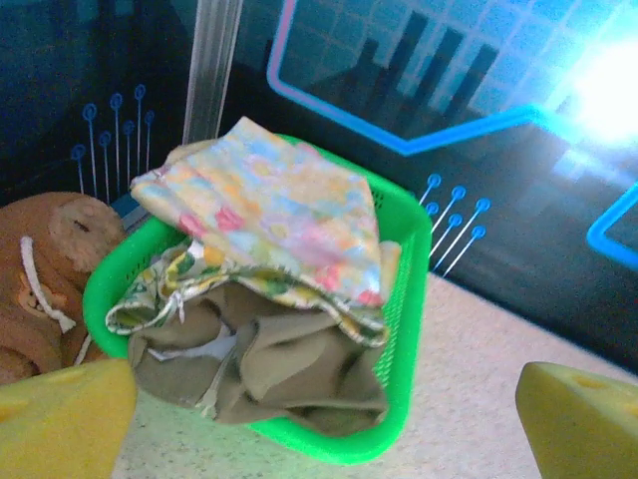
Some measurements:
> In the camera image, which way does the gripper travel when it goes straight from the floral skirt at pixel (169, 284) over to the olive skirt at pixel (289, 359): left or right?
Right
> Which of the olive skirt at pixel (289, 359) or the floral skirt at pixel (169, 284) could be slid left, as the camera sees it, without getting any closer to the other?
The floral skirt
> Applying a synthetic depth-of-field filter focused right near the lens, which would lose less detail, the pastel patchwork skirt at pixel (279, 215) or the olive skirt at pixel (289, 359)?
The olive skirt
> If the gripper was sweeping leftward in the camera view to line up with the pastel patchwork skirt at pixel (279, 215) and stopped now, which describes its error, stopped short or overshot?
Stopped short
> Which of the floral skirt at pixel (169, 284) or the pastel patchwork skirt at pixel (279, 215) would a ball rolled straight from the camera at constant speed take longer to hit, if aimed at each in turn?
The pastel patchwork skirt
